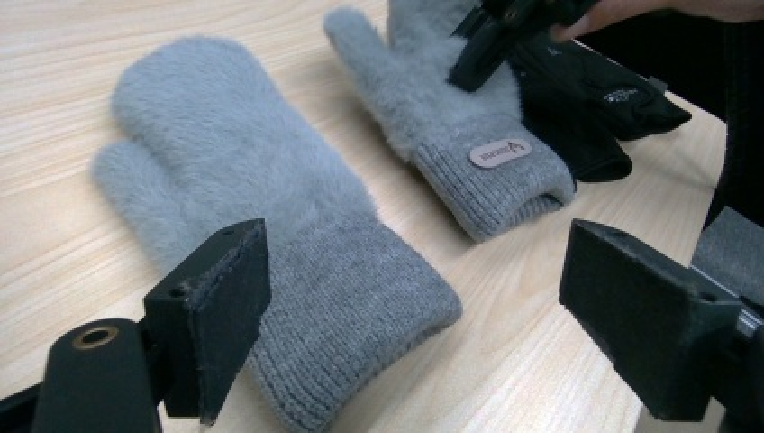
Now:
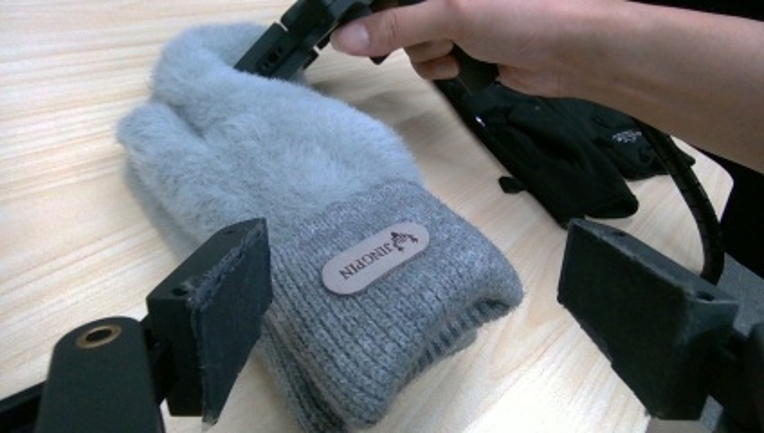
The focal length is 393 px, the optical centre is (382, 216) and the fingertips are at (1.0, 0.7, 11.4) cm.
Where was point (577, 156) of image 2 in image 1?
[566, 120]
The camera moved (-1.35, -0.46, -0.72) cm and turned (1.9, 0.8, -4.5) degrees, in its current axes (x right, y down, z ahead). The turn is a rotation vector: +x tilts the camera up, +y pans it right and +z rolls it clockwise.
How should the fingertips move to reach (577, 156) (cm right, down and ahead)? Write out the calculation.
Match in image 1: (566, 120)
Lens distortion: small, but the parallax is too slight for a reliable depth
Depth by eye ≈ 30.2 cm
Right of the camera = (x - centre x) * depth / focal length = (577 - 382) * 30.2 / 393 = 15.0 cm
Down from the camera = (y - centre y) * depth / focal length = (156 - 216) * 30.2 / 393 = -4.6 cm
Offset = (right, down, depth) - fingertips = (15.0, -4.6, 30.2) - (1.0, 0.7, 11.4) = (14.0, -5.3, 18.8) cm
Would the fingertips close on that exact spot? no
